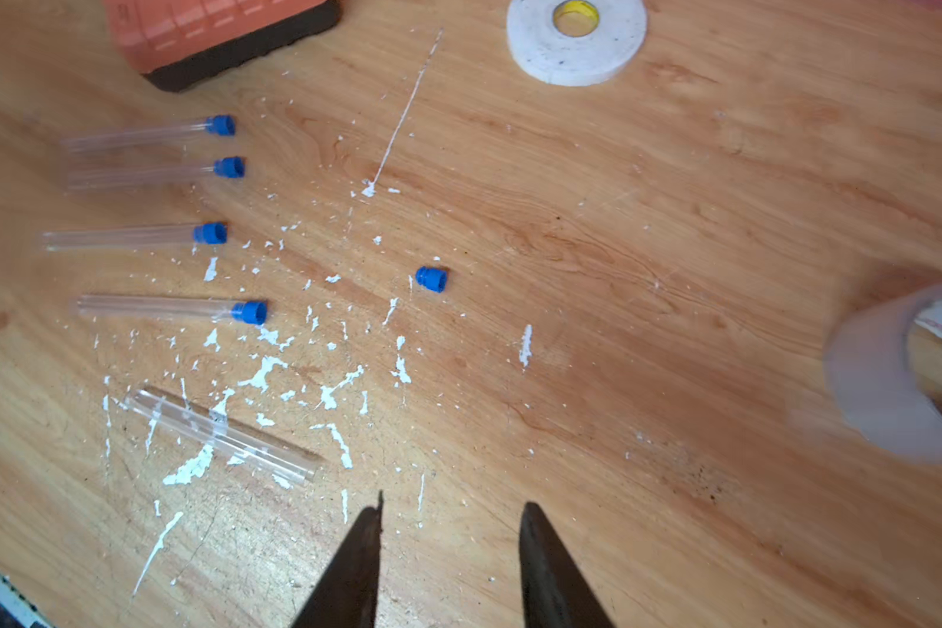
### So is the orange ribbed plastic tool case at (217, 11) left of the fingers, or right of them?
left

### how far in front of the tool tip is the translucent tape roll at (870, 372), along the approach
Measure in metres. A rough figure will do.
0.13

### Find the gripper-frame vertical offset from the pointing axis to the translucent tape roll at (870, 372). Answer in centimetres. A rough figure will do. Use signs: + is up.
-5

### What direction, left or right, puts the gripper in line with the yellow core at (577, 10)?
right

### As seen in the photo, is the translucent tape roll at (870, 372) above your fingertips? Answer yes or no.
Yes

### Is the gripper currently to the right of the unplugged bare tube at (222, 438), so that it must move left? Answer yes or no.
Yes

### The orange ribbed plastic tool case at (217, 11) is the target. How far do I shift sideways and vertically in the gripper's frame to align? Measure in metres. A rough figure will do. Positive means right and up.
(-0.20, 0.14)

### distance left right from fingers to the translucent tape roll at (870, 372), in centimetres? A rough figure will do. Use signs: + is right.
25

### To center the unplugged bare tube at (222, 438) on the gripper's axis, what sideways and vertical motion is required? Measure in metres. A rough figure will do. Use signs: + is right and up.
(-0.16, -0.12)

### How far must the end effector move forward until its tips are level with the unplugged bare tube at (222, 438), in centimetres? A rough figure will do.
15

